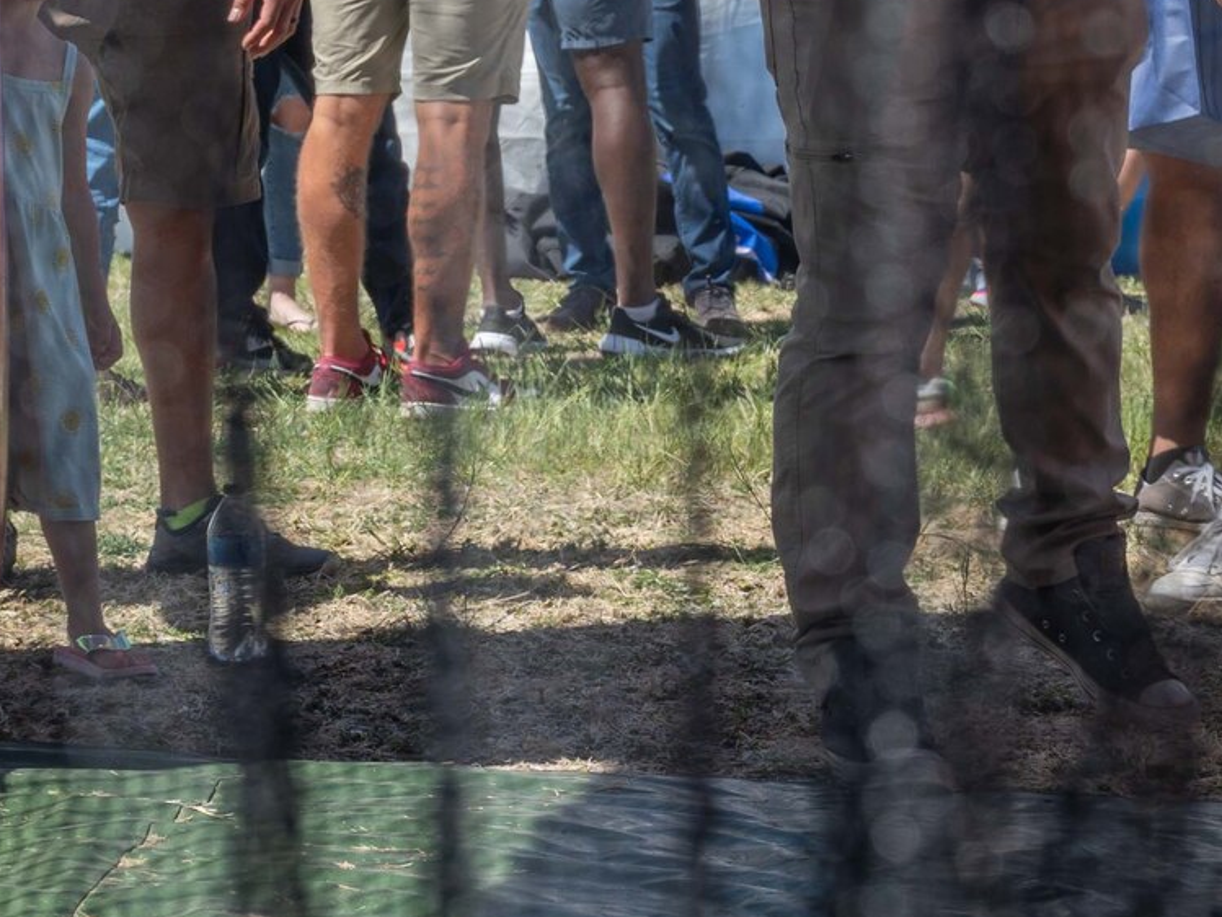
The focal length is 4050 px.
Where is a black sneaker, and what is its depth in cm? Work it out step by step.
Pixel: (1100, 632)
Edges: (1009, 576), (1185, 720)
Size in the image = √((1185 - 1009)² + (720 - 576)²) = 227 px
Physical size ≈ 24.1 cm
Depth = focal length × physical size / size in the image = 4050 × 24.1 / 227 = 430.0 cm
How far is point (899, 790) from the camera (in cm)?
428.1
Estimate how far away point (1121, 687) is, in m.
4.262
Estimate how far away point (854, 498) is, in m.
4.340
